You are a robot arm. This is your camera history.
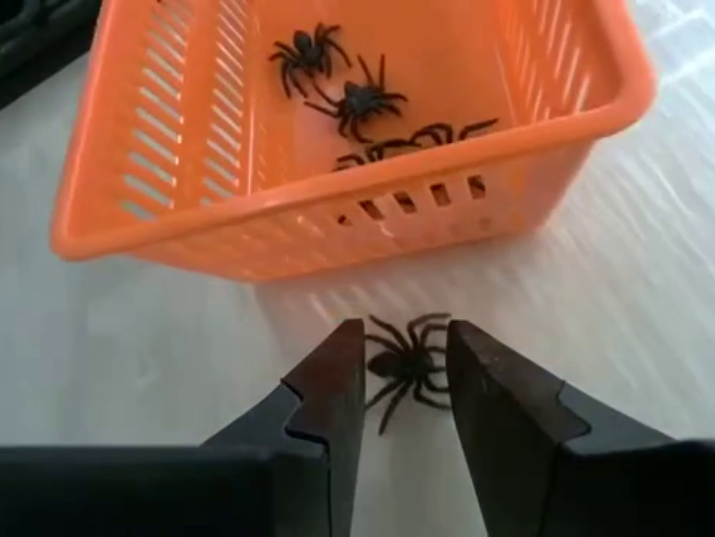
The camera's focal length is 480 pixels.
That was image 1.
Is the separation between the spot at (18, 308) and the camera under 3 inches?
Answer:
no
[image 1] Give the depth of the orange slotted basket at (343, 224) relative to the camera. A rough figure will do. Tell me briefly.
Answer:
I'd say 4 inches.
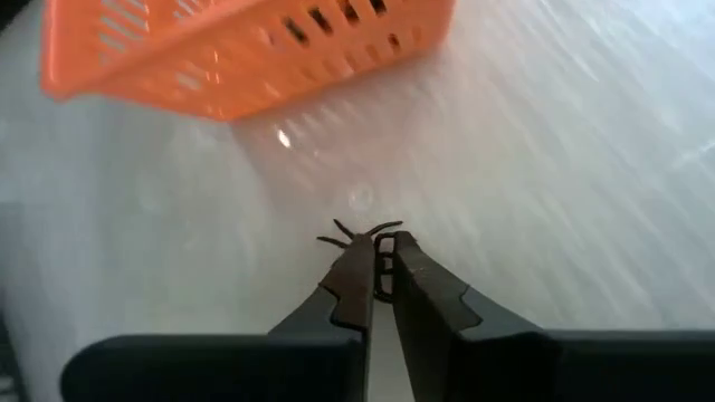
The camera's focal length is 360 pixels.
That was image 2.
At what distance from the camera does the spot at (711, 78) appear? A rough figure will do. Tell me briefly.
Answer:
Around 3 inches.
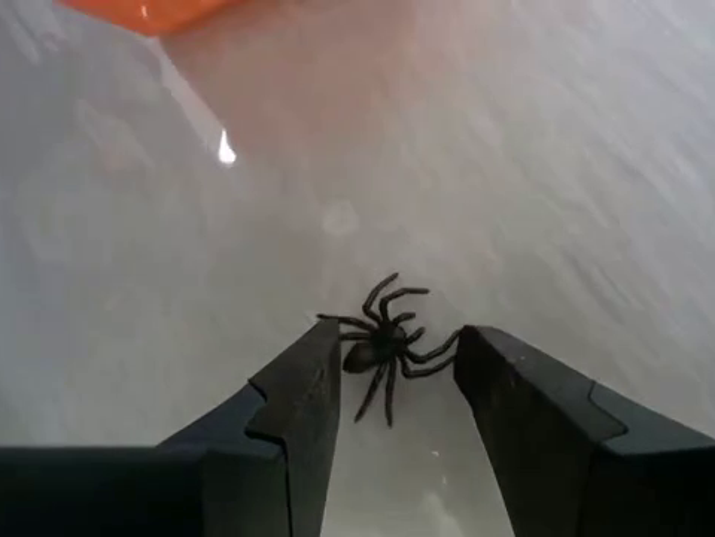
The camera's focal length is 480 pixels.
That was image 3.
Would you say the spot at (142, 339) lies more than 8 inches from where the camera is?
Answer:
no
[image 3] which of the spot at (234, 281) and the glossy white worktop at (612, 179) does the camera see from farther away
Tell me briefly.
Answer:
That's the spot at (234, 281).
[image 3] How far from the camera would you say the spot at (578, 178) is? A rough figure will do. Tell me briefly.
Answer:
I'd estimate 4 inches.
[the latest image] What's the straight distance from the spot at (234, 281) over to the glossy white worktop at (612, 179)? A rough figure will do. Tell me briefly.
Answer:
3 inches
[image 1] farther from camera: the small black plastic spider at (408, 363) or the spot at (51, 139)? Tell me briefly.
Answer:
The spot at (51, 139), by depth.
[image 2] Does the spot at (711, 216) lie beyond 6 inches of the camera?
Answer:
no
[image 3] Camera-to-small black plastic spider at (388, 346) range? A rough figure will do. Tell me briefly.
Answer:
4 inches, roughly.
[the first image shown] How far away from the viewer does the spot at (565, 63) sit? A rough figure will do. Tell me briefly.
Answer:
I'd say 4 inches.
